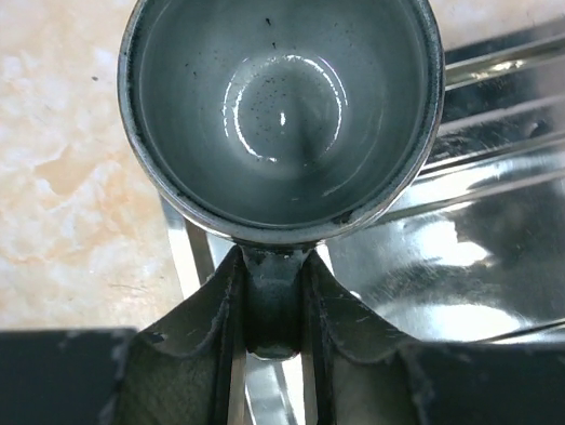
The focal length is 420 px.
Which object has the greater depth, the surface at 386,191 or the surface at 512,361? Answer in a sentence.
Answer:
Of the surface at 386,191 and the surface at 512,361, the more remote from the camera is the surface at 386,191.
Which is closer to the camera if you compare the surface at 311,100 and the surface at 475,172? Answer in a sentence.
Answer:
Weighing the surface at 311,100 against the surface at 475,172 for camera distance, the nearer is the surface at 311,100.
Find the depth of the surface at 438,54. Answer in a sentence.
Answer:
From where the picture was taken, the surface at 438,54 is about 104 mm away.
